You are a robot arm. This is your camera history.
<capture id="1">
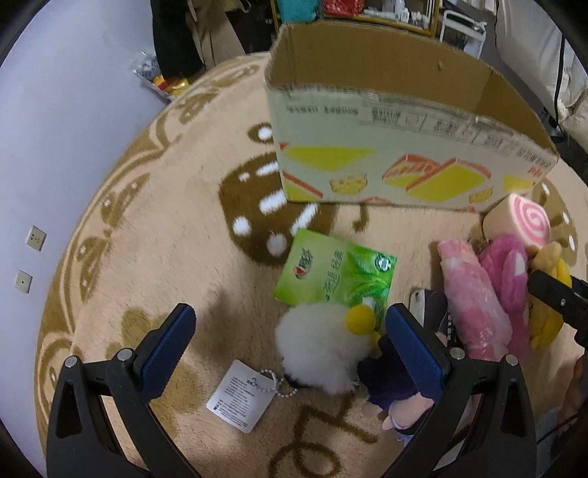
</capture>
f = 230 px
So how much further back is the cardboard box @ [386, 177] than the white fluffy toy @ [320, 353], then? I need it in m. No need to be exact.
0.04
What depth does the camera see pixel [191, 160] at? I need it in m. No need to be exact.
0.23
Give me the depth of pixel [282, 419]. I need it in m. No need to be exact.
0.13
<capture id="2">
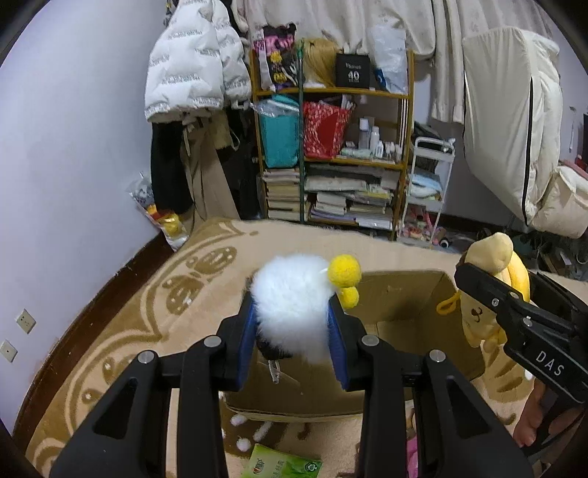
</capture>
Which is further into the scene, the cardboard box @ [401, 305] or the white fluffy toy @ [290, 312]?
cardboard box
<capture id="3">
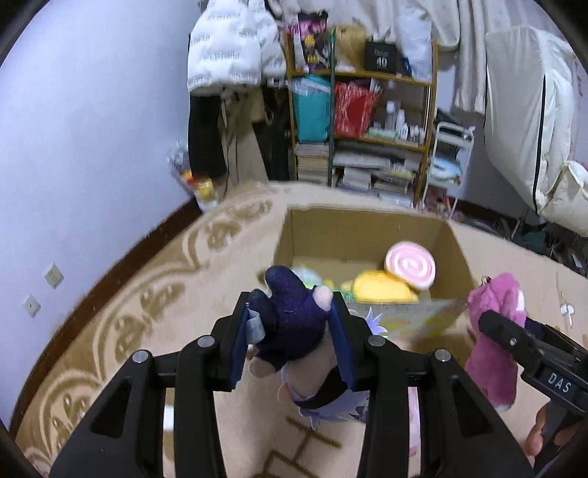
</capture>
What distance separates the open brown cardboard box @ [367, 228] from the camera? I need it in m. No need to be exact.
0.32
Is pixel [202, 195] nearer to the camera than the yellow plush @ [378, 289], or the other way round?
yellow plush @ [378, 289]
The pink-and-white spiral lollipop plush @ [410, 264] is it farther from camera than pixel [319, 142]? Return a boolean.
false
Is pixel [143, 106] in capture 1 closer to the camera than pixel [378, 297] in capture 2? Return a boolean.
false
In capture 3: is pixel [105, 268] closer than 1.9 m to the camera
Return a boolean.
true
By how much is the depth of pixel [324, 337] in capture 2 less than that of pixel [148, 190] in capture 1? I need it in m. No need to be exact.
0.12
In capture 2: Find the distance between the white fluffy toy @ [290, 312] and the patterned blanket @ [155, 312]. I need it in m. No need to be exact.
0.37
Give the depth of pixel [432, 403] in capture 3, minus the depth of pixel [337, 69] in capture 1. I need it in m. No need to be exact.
-0.14
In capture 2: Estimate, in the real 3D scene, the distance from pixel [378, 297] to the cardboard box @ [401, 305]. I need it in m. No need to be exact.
0.05
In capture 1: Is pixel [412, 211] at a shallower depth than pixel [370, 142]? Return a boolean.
false
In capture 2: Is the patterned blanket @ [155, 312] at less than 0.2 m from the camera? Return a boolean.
false
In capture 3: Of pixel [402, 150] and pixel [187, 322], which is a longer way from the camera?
pixel [402, 150]
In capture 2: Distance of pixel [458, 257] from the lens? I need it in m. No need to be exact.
0.42
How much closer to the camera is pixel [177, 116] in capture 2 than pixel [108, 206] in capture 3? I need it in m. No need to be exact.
0.15
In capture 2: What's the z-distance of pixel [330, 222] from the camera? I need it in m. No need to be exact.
1.14
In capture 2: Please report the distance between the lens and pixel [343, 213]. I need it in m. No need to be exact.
1.11
